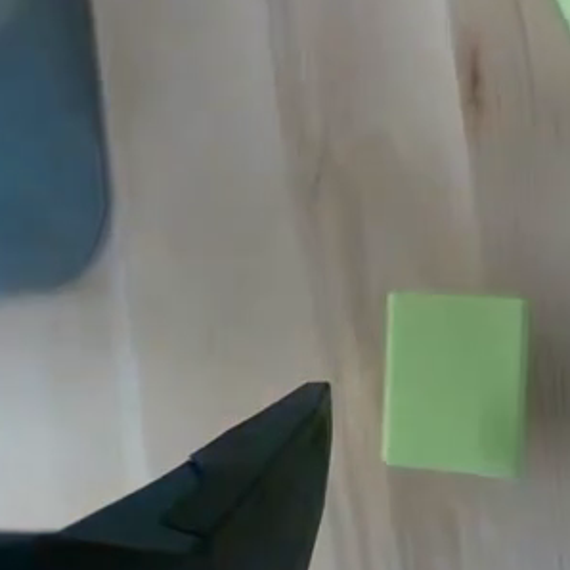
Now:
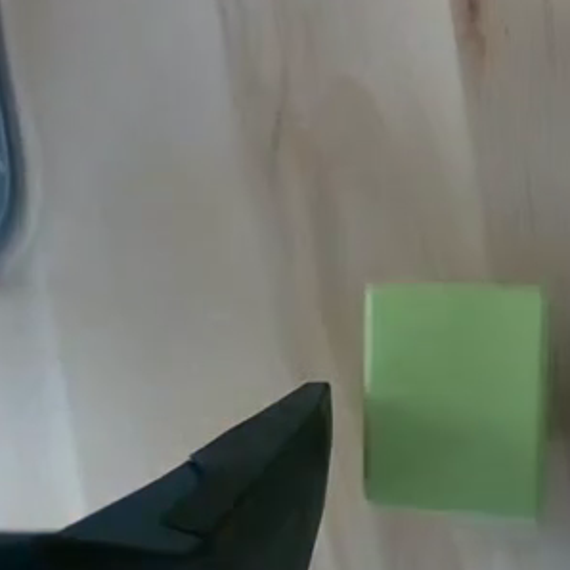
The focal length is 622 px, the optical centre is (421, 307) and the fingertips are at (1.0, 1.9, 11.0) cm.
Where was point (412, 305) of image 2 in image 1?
[424, 310]
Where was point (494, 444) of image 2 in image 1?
[485, 419]
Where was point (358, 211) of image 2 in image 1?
[381, 237]
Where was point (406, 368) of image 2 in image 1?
[419, 359]
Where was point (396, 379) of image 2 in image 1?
[411, 368]
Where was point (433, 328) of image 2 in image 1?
[439, 325]
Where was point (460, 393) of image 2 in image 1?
[459, 374]
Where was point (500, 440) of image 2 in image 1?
[489, 416]
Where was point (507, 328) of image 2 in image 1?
[496, 329]
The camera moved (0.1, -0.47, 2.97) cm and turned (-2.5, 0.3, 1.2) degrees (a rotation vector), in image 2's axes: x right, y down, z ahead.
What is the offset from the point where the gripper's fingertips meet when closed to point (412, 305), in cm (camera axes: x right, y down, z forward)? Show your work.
Match in image 1: (424, 310)
Lens distortion: small
With the camera's turn undone = (424, 310) rotated by (2.5, -0.3, -1.2) degrees = (421, 283)
Shift in y = 283 − 305 = -22 px
Pixels from centre = 283 − 307 = -24 px
Depth = (focal length × move down − pixels from centre × move ahead) ÷ shift = (622 × (-0.47) − (-24) × 2.97) ÷ (-22) = (-292.34 − (-71.28)) ÷ (-22) = -221.06 ÷ (-22) = 10.0 cm
Right of the camera = (x − centre x) × depth ÷ focal length = (412 − 421) × 10.0 ÷ 622 = -0.1 cm
Down from the camera = (y − centre y) × depth ÷ focal length = (305 − 307) × 10.0 ÷ 622 = 0.0 cm
Offset = (right, down, depth) − fingertips = (-0.1, 0.0, 10.0) − (1.0, 1.9, 11.0) = (-1.1, -1.9, -1.0) cm
Between the fingers? no
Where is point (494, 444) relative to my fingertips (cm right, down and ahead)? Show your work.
Match in image 1: (485, 419)
Lens distortion: small
With the camera's turn undone = (485, 419) rotated by (2.5, -0.3, -1.2) degrees = (483, 390)
Shift in y = 390 − 444 = -54 px
Pixels from centre = 390 − 307 = 83 px
Depth = (focal length × move down − pixels from centre × move ahead) ÷ shift = (622 × (-0.47) − 83 × 2.97) ÷ (-54) = (-292.34 − 246.51) ÷ (-54) = -538.85 ÷ (-54) = 10.0 cm
Right of the camera = (x − centre x) × depth ÷ focal length = (494 − 421) × 10.0 ÷ 622 = 1.2 cm
Down from the camera = (y − centre y) × depth ÷ focal length = (444 − 307) × 10.0 ÷ 622 = 2.2 cm
Offset = (right, down, depth) − fingertips = (1.2, 2.2, 10.0) − (1.0, 1.9, 11.0) = (0.2, 0.3, -1.0) cm
Between the fingers? yes
